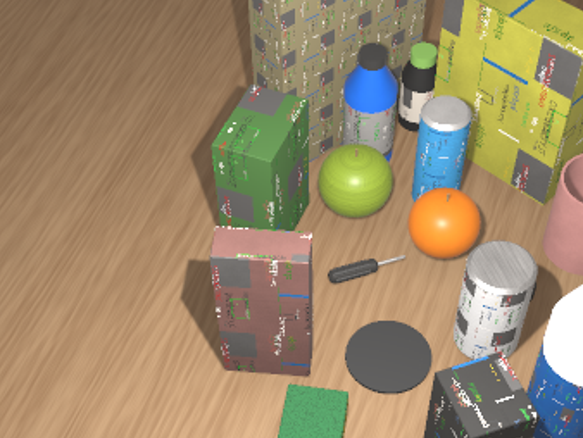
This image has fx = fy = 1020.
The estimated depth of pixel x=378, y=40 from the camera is 117 centimetres.
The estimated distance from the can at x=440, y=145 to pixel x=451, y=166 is 4 centimetres.
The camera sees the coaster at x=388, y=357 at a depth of 104 centimetres.
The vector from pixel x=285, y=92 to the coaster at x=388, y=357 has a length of 31 centimetres.
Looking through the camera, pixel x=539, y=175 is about 115 centimetres away.
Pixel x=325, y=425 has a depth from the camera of 95 centimetres.
